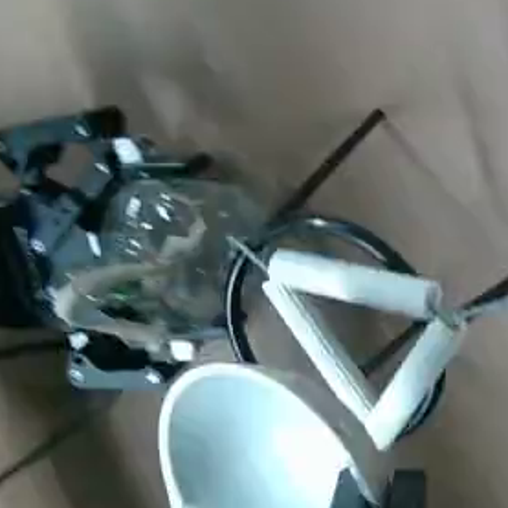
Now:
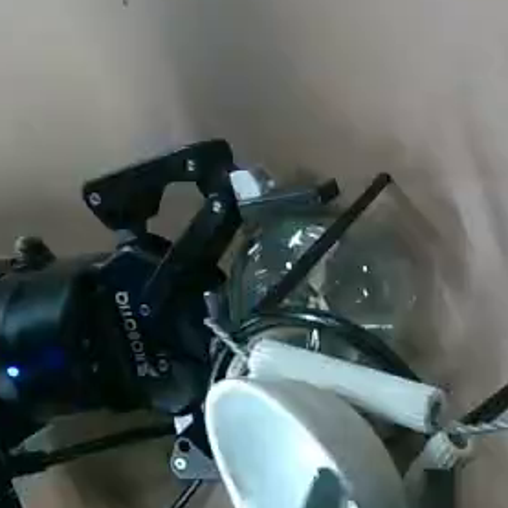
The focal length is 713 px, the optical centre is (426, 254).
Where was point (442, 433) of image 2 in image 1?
[440, 320]
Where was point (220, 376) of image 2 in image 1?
[236, 284]
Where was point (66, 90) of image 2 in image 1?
[70, 30]
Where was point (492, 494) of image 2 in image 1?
[473, 406]
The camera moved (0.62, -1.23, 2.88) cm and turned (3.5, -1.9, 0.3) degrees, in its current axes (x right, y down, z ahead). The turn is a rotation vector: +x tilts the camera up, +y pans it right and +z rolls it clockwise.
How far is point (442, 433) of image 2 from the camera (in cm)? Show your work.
In image 1: (440, 320)
Lens distortion: small
Without the rotation = (440, 320) rotated by (-3.5, 1.9, -0.3) degrees = (464, 364)
Disparity in y = 364 − 433 = -69 px
Pixels from centre = 364 − 254 = 110 px
Depth = (focal length × move down − pixels from centre × move ahead) / disparity = (713 × (-1.23) − 110 × 2.88) / (-69) = (-876.99 − 316.8) / (-69) = -1193.79 / (-69) = 17.3 cm
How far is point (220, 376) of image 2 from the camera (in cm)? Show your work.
In image 1: (236, 284)
Lens distortion: small
Without the rotation = (236, 284) rotated by (-3.5, 1.9, -0.3) degrees = (261, 328)
Disparity in y = 328 − 376 = -48 px
Pixels from centre = 328 − 254 = 74 px
Depth = (focal length × move down − pixels from centre × move ahead) / disparity = (713 × (-1.23) − 74 × 2.88) / (-48) = (-876.99 − 213.12) / (-48) = -1090.11 / (-48) = 22.7 cm
